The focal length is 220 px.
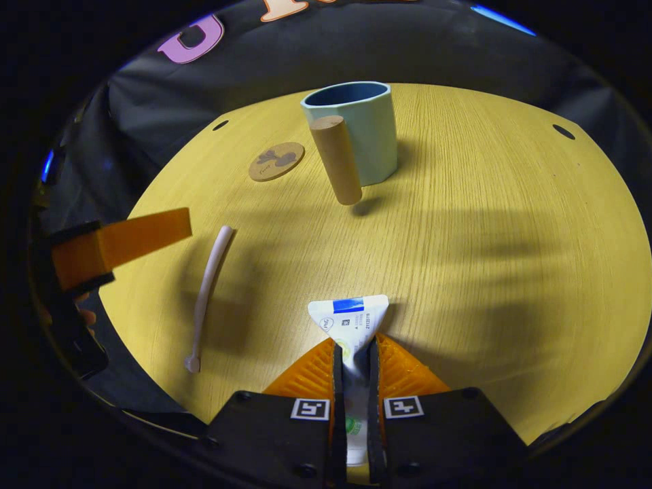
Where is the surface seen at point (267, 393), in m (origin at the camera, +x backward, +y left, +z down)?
(-0.073, 0.029, 0.074)

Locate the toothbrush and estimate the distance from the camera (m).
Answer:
(204,291), 0.195 m

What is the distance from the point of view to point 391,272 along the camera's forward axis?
0.151 meters

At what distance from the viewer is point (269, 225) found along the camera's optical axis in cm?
21.2

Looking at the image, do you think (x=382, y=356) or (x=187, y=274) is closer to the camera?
(x=382, y=356)

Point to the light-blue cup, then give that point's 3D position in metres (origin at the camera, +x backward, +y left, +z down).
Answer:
(365, 129), at (-0.140, -0.026, -0.098)

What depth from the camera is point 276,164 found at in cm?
25.6

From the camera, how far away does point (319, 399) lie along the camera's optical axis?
6.9 cm

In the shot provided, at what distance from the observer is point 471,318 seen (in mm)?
115

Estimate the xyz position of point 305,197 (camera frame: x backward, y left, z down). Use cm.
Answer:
(-21.5, 2.2, -5.4)

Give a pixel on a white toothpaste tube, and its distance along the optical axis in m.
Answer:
(353, 319), 0.122 m

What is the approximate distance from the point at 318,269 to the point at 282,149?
0.672ft

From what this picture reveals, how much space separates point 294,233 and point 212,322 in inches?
5.16

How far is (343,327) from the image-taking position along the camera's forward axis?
0.120 m

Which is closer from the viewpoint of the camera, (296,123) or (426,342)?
(426,342)

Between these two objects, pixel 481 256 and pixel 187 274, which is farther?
pixel 187 274

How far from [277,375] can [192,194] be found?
0.329 m

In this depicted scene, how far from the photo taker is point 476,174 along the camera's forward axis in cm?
16.6

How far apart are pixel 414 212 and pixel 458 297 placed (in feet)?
0.282

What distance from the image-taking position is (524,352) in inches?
3.33
